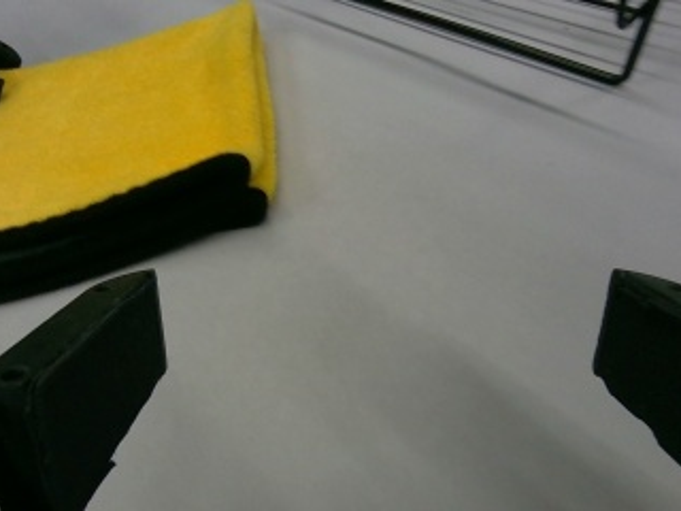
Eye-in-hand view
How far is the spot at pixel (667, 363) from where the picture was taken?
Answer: The spot at pixel (667, 363) lies at roughly 7.6 centimetres from the camera.
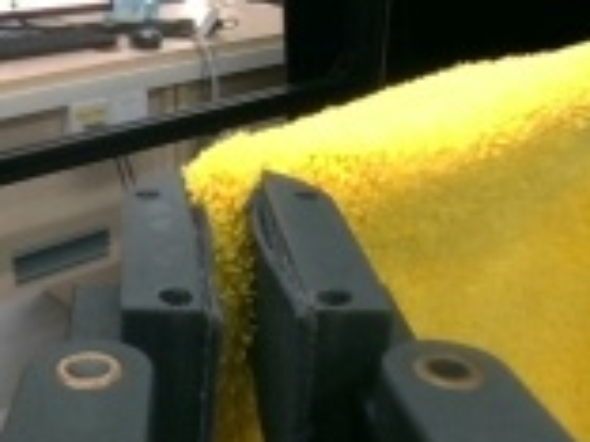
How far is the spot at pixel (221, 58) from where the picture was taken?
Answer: The spot at pixel (221, 58) lies at roughly 161.1 centimetres from the camera.
